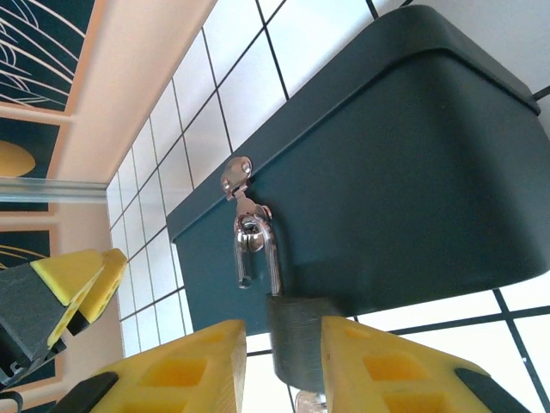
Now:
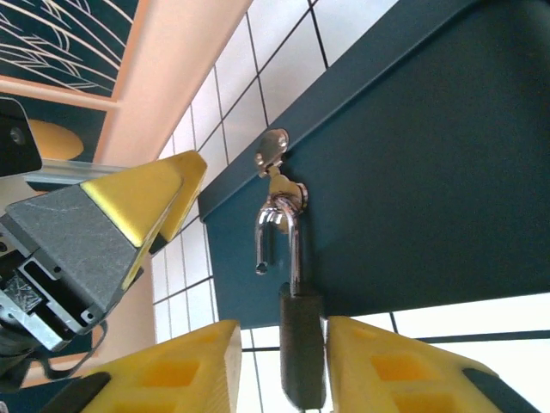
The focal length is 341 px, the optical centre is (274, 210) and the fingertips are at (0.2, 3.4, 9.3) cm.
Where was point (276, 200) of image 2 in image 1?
[243, 220]
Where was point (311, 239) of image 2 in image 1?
[287, 252]
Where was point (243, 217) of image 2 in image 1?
[213, 236]
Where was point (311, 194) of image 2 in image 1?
[276, 214]
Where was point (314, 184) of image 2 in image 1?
[279, 206]
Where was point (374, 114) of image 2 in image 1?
[325, 147]
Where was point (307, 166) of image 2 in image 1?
[270, 190]
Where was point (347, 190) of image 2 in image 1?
[306, 211]
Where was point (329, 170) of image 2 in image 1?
[289, 193]
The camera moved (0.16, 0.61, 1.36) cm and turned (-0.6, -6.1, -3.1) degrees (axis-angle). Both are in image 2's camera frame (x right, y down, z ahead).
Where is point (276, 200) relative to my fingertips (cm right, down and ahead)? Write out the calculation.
Same point in image 1: (243, 220)
Lens distortion: small
Corrected for the turn = (243, 220) rotated by (0.6, 6.1, 3.1) degrees = (279, 216)
Disparity in y = 216 - 200 = 16 px
Pixels from centre = 216 - 210 = 6 px
Depth = (focal length · move down - pixels from centre · move ahead) / disparity = (341 · 0.61 - 6 · 1.36) / 16 = (208.01 - 8.16) / 16 = 199.85 / 16 = 12.5 cm
Right of the camera = (x - centre x) · depth / focal length = (276 - 274) · 12.5 / 341 = 0.1 cm
Down from the camera = (y - centre y) · depth / focal length = (200 - 210) · 12.5 / 341 = -0.4 cm
From the fingertips = (right, down, depth) - fingertips = (0.1, -0.4, 12.5) - (0.2, 3.4, 9.3) = (-0.1, -3.8, 3.2) cm
Between the fingers? no
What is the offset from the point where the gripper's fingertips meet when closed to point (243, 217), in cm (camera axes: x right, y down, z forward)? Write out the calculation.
Same point in image 1: (213, 236)
Lens distortion: small
Corrected for the turn = (213, 236) rotated by (0.6, 6.1, 3.1) degrees = (249, 230)
Disparity in y = 230 - 217 = 13 px
Pixels from centre = 230 - 210 = 20 px
Depth = (focal length · move down - pixels from centre · move ahead) / disparity = (341 · 0.61 - 20 · 1.36) / 13 = (208.01 - 27.2) / 13 = 180.81 / 13 = 13.9 cm
Right of the camera = (x - centre x) · depth / focal length = (243 - 274) · 13.9 / 341 = -1.3 cm
Down from the camera = (y - centre y) · depth / focal length = (217 - 210) · 13.9 / 341 = 0.3 cm
From the fingertips = (right, down, depth) - fingertips = (-1.3, 0.3, 13.9) - (0.2, 3.4, 9.3) = (-1.5, -3.1, 4.6) cm
Between the fingers? no
